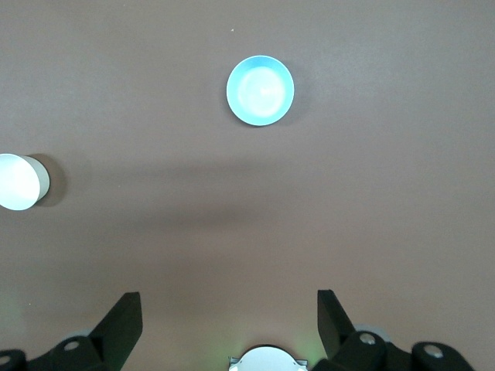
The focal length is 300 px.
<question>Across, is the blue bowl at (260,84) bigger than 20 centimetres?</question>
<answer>No.</answer>
